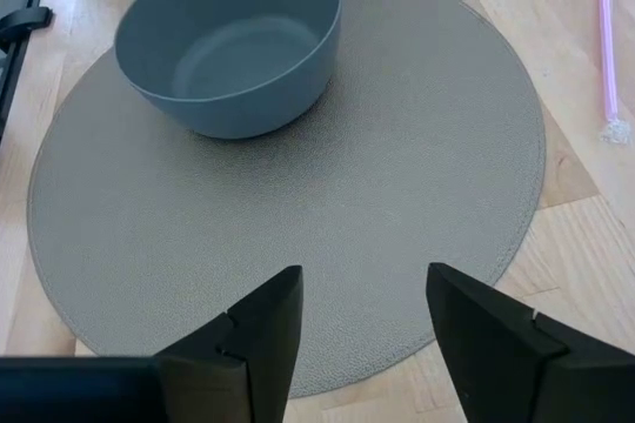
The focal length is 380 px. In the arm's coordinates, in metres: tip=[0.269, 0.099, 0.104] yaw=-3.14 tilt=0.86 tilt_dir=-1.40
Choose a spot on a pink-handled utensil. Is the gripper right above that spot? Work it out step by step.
Pink-handled utensil: pixel (616, 133)
Where the gripper would land: (386, 343)
Gap right in the image ≈ 0.158 m
Gap up in the image ≈ 0.129 m
Image right, in the arm's axes = (cos(yaw), sin(yaw)) = (cos(-3.14), sin(-3.14)) = (-1.000, -0.002)
Image up, in the arm's axes = (-sin(yaw), cos(yaw)) = (0.002, -1.000)
Move = gap right · image right + gap up · image up = 0.158 · (-1.000, -0.002) + 0.129 · (0.002, -1.000) = (-0.158, -0.129) m
Target = tip + move = (0.269, 0.099) + (-0.158, -0.129) = (0.111, -0.030) m
Length of the move = √((-0.158)² + (-0.129)²) = 0.204 m
Lined up (within 0.02 m)? 0.204 ≥ 0.02, so no
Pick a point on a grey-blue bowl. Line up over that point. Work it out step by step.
Grey-blue bowl: pixel (227, 60)
Where the gripper would land: (386, 343)
Gap right in the image ≈ -0.120 m
Gap up in the image ≈ 0.236 m
Image right, in the arm's axes = (cos(yaw), sin(yaw)) = (cos(-3.14), sin(-3.14)) = (-1.000, -0.002)
Image up, in the arm's axes = (-sin(yaw), cos(yaw)) = (0.002, -1.000)
Move = gap right · image right + gap up · image up = -0.120 · (-1.000, -0.002) + 0.236 · (0.002, -1.000) = (0.120, -0.236) m
Target = tip + move = (0.269, 0.099) + (0.120, -0.236) = (0.389, -0.137) m
Length of the move = √(0.120² + (-0.236)²) = 0.265 m
Lined up before the move (within 0.02 m)? 0.265 ≥ 0.02, so no
